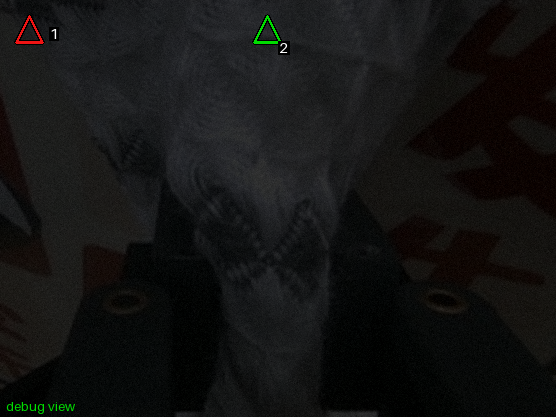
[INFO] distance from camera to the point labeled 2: 6.2 cm
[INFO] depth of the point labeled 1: 8.0 cm
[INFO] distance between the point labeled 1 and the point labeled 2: 4.1 cm
